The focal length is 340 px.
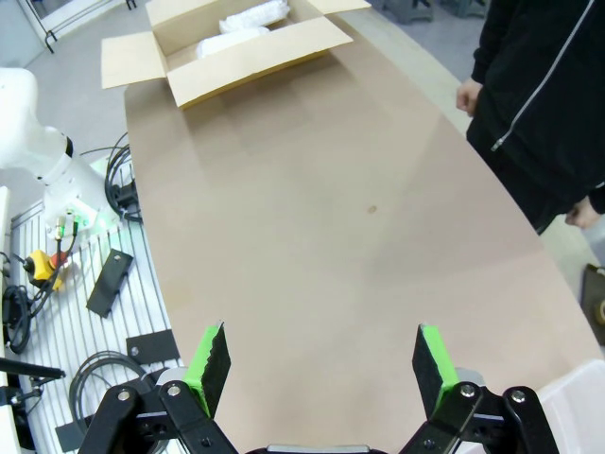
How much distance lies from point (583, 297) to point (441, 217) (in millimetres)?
1373

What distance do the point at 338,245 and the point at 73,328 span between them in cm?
61.8

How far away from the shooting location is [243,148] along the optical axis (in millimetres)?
605

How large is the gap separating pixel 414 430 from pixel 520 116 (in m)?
0.57

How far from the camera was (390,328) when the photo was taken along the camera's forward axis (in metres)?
0.45

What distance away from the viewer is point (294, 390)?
0.43 metres

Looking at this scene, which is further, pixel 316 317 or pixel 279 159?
pixel 279 159

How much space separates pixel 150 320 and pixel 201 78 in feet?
1.56

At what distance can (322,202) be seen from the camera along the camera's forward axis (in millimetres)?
543

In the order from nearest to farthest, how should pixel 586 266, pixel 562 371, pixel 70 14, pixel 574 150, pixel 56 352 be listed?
pixel 562 371
pixel 574 150
pixel 56 352
pixel 586 266
pixel 70 14

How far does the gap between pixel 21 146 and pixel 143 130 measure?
10.82 inches

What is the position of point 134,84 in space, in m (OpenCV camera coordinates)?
(-0.426, -0.379, 0.737)

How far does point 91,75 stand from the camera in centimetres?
227.2

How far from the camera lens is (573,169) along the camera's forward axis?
1.576 feet

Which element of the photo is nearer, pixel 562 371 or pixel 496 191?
pixel 562 371

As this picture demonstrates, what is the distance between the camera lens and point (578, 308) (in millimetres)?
424

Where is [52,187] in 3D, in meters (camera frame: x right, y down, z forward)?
(-0.551, -0.103, 0.606)

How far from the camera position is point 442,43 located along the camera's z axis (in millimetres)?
2002

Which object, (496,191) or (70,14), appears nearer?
(496,191)

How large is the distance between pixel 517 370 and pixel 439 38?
93.84 inches

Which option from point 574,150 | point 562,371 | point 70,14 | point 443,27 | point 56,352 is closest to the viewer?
point 562,371

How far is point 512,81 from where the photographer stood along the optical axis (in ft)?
1.67

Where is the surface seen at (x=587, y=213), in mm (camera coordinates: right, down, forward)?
(603, -45, 543)
